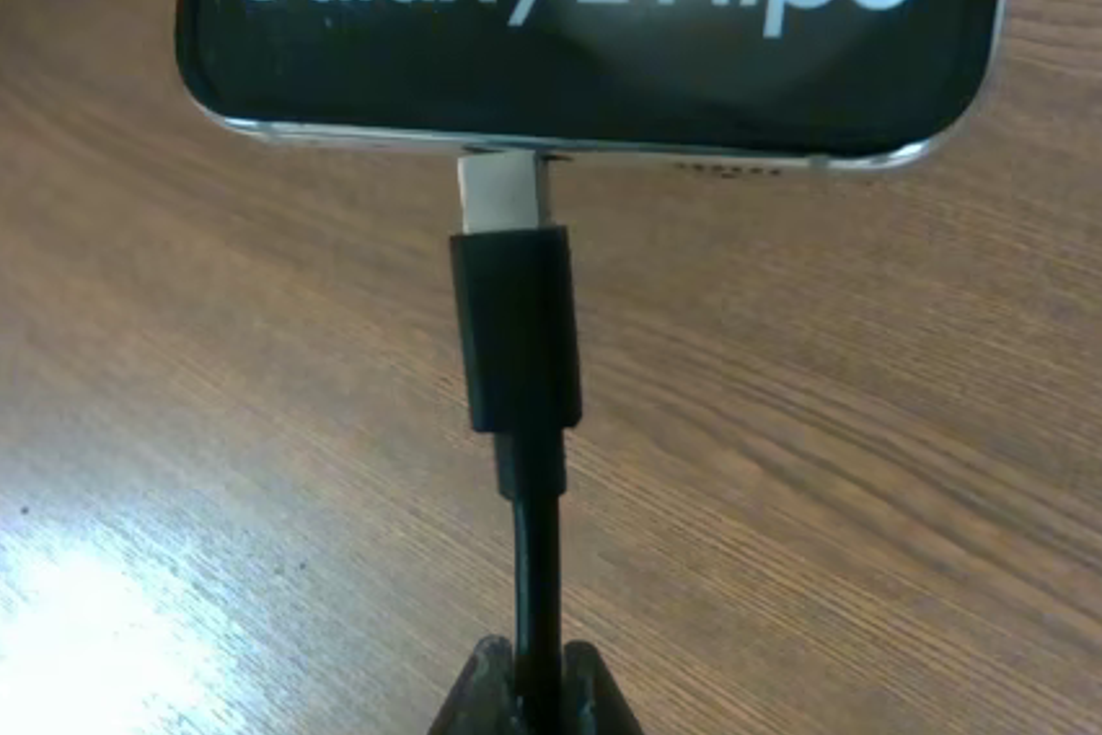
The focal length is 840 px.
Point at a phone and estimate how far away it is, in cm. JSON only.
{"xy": [691, 34], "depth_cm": 6.7}
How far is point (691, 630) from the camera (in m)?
0.27
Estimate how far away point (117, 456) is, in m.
0.37
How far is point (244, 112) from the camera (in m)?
0.08
